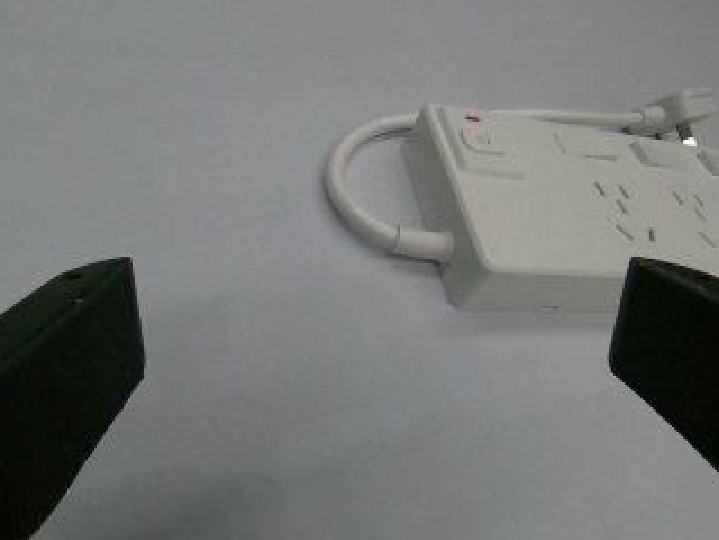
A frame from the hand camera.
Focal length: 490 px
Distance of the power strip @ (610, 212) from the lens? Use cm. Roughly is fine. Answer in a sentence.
I'd say 20 cm.
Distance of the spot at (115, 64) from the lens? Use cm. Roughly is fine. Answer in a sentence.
I'd say 20 cm.
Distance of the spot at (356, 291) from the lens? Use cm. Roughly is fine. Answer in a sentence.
I'd say 17 cm.
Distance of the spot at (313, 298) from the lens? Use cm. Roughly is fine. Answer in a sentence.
I'd say 16 cm.
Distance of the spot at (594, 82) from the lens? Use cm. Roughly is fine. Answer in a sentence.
I'd say 32 cm.
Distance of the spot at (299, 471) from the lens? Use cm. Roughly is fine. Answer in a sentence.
I'd say 13 cm.
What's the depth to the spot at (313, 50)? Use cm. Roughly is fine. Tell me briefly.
Around 25 cm.
